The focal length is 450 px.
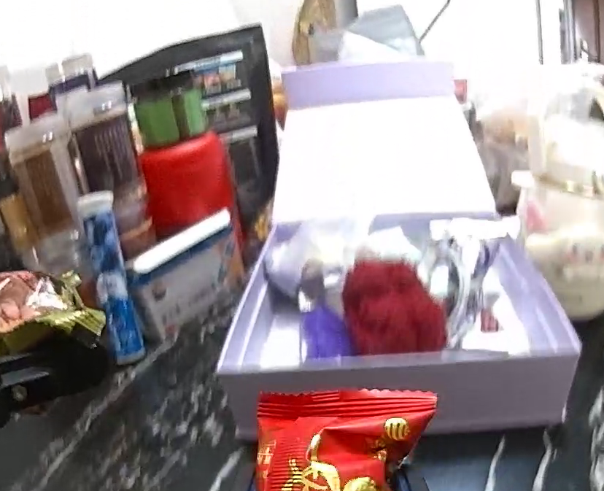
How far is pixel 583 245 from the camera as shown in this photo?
0.929ft

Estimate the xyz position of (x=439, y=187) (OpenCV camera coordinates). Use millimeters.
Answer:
(138, -63, 446)

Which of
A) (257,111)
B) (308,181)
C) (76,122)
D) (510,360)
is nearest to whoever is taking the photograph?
(510,360)

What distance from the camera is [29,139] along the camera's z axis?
0.343 meters

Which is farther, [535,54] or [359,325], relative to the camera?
[535,54]

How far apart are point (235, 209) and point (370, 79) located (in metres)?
0.247

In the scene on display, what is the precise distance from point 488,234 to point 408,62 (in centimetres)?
29.6

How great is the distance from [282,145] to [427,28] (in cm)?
72.2

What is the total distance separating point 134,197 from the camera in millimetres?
420

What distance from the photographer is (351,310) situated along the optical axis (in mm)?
334

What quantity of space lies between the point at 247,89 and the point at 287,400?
19.39 inches

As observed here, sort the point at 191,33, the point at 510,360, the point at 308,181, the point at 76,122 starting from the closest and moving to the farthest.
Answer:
1. the point at 510,360
2. the point at 76,122
3. the point at 308,181
4. the point at 191,33

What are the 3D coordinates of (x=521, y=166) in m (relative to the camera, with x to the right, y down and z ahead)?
(0.279, -0.116, 0.534)

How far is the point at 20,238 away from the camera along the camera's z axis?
0.388 metres

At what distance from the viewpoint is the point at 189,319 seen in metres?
0.419

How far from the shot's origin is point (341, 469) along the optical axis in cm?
9.2

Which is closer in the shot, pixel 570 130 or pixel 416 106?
pixel 570 130

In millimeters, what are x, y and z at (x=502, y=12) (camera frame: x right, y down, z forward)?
(458, -597, 914)

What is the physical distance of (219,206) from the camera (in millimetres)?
488

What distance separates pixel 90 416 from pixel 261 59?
0.446 m

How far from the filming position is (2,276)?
5.91 inches

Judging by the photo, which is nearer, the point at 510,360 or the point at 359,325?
the point at 510,360

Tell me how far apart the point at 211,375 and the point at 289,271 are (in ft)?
0.355
